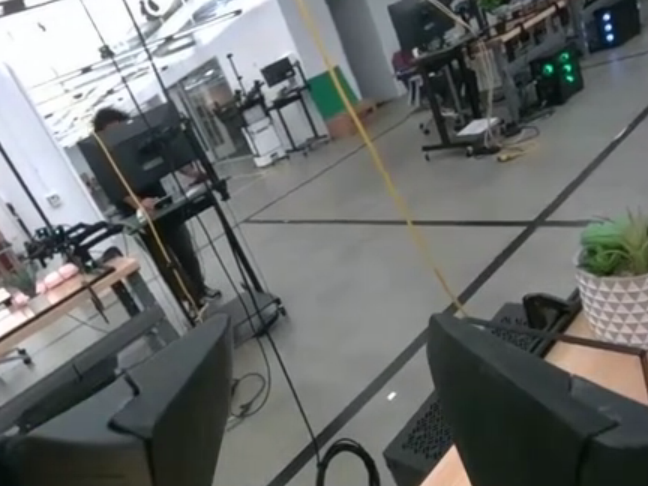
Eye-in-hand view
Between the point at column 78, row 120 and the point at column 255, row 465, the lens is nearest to the point at column 255, row 465.
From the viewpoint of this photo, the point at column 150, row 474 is 0.06 meters away.
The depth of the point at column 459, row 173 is 4.35 meters.
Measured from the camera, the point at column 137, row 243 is 2.87 meters away.
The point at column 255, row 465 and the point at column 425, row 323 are 1.08 meters apart.
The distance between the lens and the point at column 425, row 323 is 2.51 meters.
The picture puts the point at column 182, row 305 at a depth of 2.89 meters.
